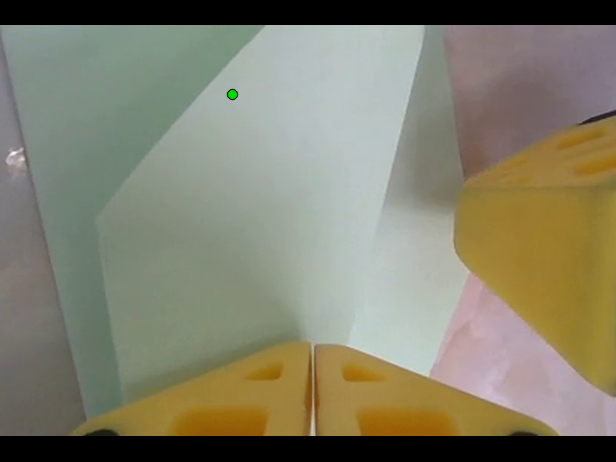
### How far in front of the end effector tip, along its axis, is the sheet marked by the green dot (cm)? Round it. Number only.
3

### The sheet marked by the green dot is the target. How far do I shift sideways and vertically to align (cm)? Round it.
2 left and 4 up

